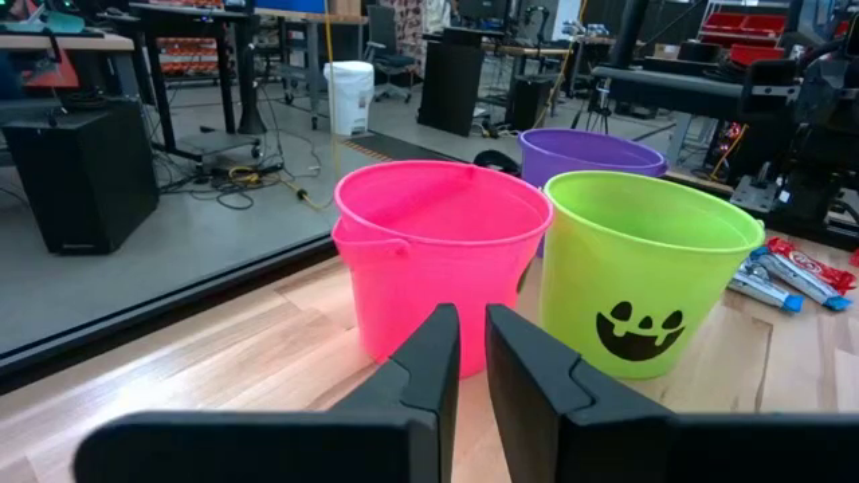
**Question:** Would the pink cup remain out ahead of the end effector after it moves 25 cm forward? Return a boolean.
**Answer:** false

